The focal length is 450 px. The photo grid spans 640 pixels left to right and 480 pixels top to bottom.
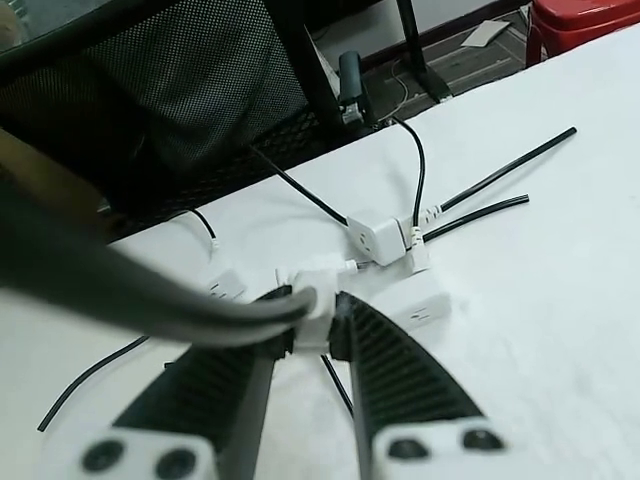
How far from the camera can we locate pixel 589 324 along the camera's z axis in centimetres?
24.5

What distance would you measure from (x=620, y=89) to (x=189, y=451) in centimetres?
41.1

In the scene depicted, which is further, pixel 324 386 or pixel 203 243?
pixel 203 243

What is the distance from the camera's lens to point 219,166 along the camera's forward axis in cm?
64.0

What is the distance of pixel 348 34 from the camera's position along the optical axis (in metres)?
1.776

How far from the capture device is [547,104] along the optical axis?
375 mm

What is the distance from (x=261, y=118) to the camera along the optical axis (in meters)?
0.611

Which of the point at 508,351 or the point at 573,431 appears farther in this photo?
the point at 508,351

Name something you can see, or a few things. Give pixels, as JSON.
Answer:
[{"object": "plug", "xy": [311, 302]}]

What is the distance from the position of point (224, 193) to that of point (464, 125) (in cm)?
33.1

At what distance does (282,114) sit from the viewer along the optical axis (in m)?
0.620

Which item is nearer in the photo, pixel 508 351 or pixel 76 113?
pixel 508 351

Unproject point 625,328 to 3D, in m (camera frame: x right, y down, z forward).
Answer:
(0.162, 0.049, 0.237)

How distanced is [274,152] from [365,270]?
381 millimetres

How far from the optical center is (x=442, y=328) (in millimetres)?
276

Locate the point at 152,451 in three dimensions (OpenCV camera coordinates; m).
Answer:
(-0.026, 0.035, 0.073)

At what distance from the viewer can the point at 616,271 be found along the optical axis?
0.259 metres

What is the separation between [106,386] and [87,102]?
0.336 metres
